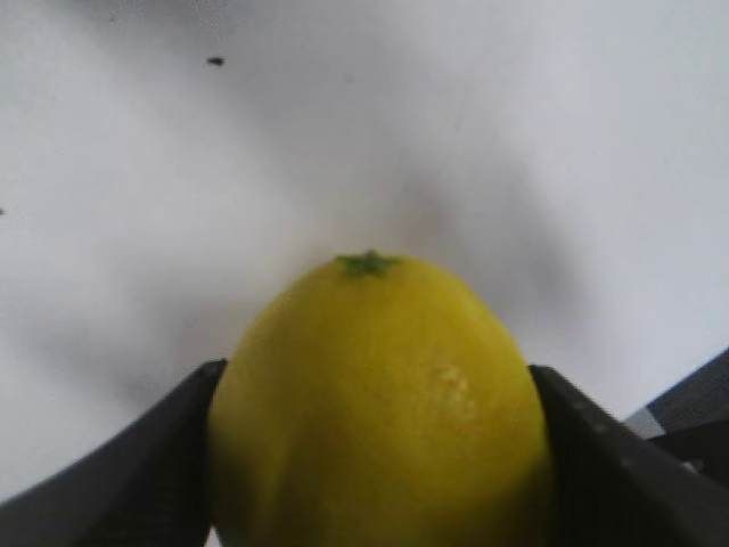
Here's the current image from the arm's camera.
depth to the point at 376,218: 14.2 cm
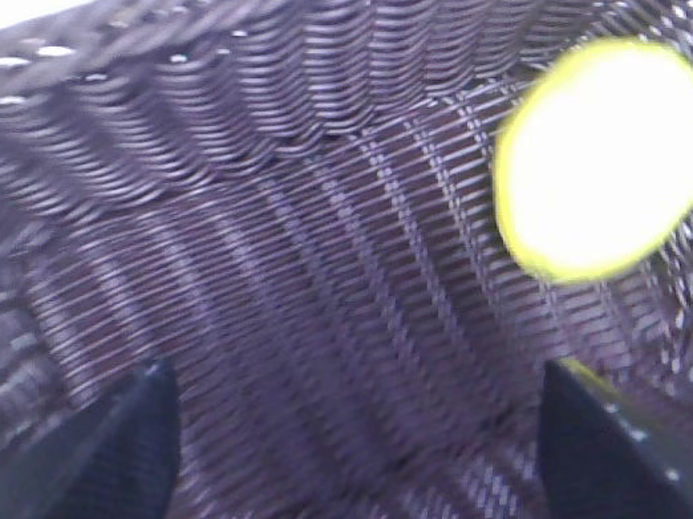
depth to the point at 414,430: 26.2 cm
